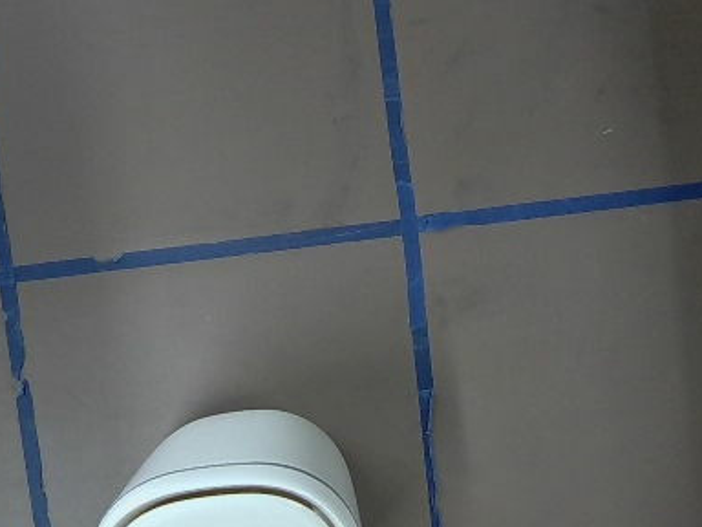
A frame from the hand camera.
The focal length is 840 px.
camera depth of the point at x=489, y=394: 52.2cm
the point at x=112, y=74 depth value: 49.0cm
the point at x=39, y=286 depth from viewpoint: 50.4cm
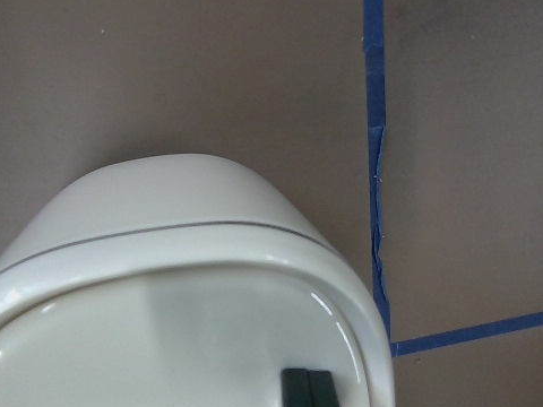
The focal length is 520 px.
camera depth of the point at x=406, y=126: 27.2cm
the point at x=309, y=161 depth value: 26.8cm
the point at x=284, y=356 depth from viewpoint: 15.1cm
